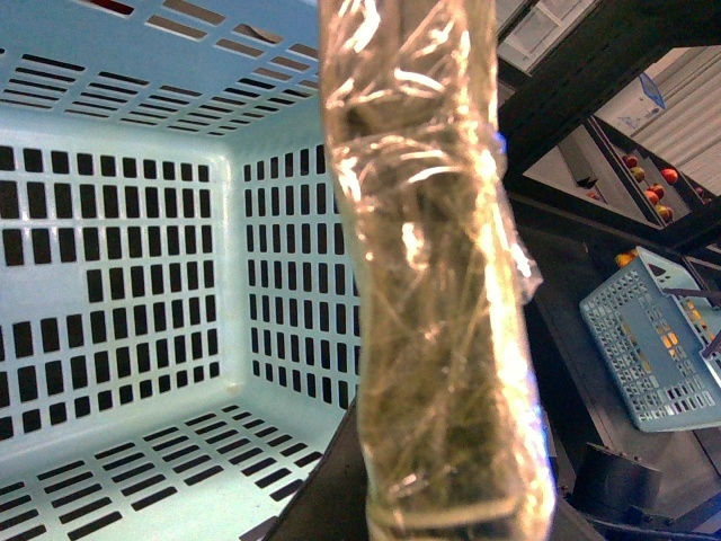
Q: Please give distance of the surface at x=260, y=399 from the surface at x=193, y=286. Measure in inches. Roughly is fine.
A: 4
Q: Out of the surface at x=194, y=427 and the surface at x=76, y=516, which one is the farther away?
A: surface at x=194, y=427
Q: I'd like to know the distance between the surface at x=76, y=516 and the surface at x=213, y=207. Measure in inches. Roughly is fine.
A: 8
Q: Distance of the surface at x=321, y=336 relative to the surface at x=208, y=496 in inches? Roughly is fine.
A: 4
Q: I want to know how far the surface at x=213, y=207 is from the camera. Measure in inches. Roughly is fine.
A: 13
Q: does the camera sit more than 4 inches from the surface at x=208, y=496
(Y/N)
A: Y
